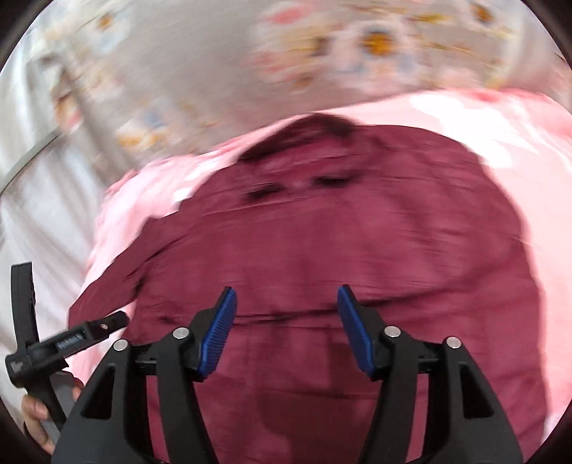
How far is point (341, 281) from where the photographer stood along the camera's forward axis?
189 millimetres

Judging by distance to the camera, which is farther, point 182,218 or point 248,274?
point 182,218

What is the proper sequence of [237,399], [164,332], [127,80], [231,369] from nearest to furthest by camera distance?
[237,399]
[231,369]
[164,332]
[127,80]

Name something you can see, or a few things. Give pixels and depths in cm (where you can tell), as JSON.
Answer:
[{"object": "pink sheet", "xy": [482, 117]}, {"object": "shirt", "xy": [339, 242], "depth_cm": 22.1}, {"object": "collar", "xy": [304, 139], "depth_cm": 36.2}]

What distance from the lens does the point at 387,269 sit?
17.6cm

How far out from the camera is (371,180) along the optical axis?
0.846 ft

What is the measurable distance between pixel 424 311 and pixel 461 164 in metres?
0.200

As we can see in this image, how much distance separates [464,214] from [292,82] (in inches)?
16.45

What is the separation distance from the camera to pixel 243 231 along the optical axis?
29.4 centimetres

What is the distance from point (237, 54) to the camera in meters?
0.332

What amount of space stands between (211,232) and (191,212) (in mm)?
97

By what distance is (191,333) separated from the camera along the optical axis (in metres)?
0.072

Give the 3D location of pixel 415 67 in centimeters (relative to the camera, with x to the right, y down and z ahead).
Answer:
(28.8, -36.4, 32.0)

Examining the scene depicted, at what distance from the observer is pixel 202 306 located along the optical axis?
22.7 cm

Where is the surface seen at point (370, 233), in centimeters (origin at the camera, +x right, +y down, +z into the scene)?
(8.5, 0.2, 21.0)

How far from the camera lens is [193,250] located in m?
0.309

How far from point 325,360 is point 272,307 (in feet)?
0.244

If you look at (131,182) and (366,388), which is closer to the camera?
(366,388)
